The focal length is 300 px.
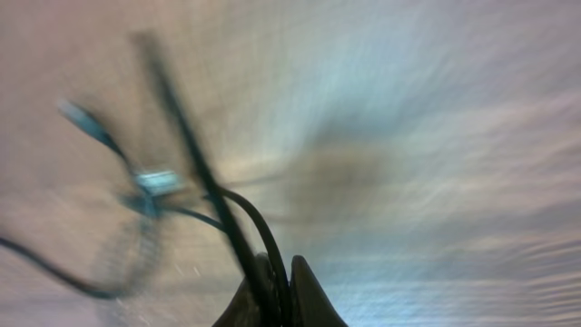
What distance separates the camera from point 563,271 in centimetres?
13.8

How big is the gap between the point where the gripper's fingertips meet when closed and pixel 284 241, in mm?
69

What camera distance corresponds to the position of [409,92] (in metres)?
0.144

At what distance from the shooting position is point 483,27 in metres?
0.135

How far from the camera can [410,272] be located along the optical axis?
152 millimetres

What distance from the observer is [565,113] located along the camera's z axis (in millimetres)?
132

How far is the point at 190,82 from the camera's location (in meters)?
0.165

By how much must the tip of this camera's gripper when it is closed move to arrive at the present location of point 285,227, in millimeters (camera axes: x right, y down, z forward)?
(-1, 1, 68)

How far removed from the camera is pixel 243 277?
16.8 centimetres

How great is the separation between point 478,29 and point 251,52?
0.111m

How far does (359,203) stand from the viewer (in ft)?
0.504

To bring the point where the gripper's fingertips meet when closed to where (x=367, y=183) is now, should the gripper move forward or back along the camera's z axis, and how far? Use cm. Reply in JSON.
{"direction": "forward", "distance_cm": 5.7}

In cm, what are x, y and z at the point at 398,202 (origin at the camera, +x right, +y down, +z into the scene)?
(5.6, 2.0, 15.0)

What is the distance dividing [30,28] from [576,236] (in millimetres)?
320

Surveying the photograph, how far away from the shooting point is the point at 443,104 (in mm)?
142

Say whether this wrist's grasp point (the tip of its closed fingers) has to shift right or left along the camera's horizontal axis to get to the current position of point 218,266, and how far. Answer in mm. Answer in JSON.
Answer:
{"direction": "left", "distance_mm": 41}

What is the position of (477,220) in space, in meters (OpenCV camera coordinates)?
(0.093, 0.029, 0.143)

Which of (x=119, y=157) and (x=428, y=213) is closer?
(x=428, y=213)

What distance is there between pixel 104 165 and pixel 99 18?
87 millimetres

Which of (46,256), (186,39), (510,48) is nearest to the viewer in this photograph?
(510,48)

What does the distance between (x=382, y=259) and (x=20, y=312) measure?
24.8cm

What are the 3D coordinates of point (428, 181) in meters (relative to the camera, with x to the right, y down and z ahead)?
(0.070, 0.009, 0.146)

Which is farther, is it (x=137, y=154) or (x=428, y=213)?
(x=137, y=154)

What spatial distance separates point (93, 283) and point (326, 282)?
5.99 inches

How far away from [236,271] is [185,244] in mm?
34

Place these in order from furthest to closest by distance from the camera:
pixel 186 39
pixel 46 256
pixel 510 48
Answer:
pixel 46 256
pixel 186 39
pixel 510 48
